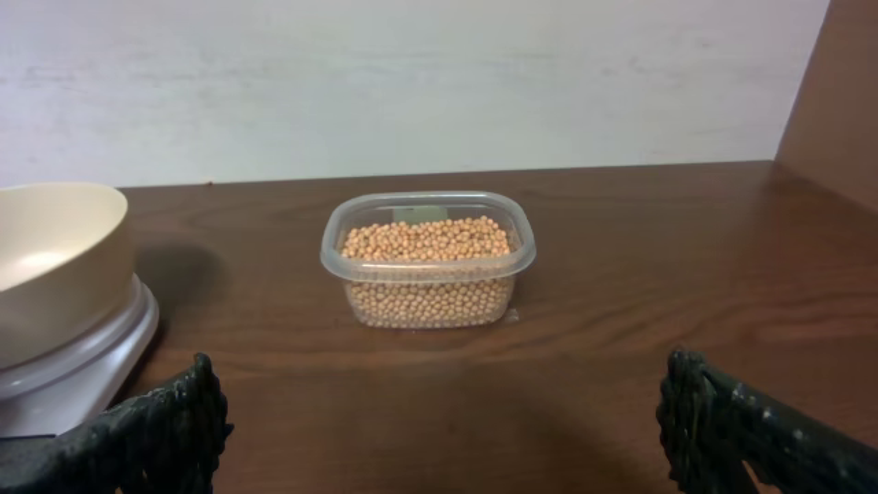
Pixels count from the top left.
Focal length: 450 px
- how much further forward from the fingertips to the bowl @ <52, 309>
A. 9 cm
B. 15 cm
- B. 15 cm
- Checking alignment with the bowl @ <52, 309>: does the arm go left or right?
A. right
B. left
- B. left
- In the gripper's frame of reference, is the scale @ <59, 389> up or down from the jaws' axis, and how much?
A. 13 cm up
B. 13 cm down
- B. 13 cm down
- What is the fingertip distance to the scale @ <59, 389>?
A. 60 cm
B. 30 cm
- B. 30 cm
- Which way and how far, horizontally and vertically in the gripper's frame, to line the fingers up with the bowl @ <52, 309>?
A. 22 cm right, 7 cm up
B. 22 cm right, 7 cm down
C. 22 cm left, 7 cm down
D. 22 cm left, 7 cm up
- C. 22 cm left, 7 cm down
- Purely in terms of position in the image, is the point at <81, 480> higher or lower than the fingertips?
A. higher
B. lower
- B. lower
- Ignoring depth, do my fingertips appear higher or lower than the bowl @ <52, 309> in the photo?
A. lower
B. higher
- A. lower
